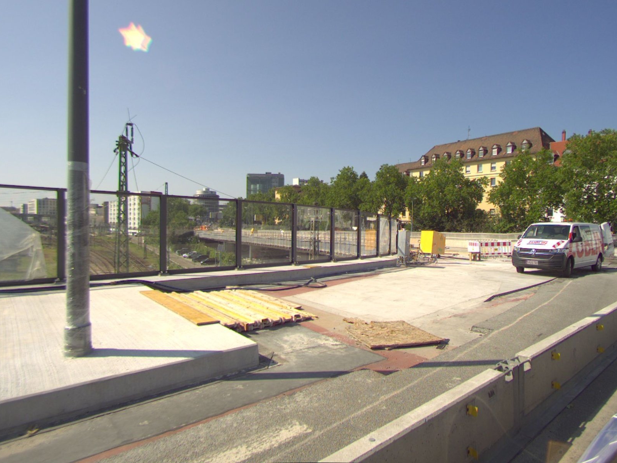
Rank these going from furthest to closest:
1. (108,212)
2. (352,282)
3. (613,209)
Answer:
(613,209) > (352,282) > (108,212)

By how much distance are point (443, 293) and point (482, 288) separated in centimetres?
180

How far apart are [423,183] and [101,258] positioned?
2936 inches

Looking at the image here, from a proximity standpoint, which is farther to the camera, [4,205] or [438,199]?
[438,199]

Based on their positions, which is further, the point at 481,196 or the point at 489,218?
the point at 481,196

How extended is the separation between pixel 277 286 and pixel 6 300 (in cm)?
524

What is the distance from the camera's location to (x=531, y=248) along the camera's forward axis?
14.0 metres

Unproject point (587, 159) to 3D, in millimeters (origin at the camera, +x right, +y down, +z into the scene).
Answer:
(41594, -10286, 55872)

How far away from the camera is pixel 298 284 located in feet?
31.5

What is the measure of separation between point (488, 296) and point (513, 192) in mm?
64077

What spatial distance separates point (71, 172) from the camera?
383cm

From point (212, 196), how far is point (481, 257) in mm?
18434

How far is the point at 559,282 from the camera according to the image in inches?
425

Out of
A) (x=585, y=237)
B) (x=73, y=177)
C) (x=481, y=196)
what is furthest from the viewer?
(x=481, y=196)

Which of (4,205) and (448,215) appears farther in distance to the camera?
(448,215)

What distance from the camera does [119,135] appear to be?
19418 millimetres

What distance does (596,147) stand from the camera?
55502 mm

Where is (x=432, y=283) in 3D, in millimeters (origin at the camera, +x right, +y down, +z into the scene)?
(3499, 1405, 10736)

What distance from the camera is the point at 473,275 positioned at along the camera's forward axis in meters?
12.9

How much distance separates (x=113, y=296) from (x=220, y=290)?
2.51 m

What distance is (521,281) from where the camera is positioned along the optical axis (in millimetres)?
11652

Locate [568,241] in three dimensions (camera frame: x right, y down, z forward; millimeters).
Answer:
(9278, 352, 13412)

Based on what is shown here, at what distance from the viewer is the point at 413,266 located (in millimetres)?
15079
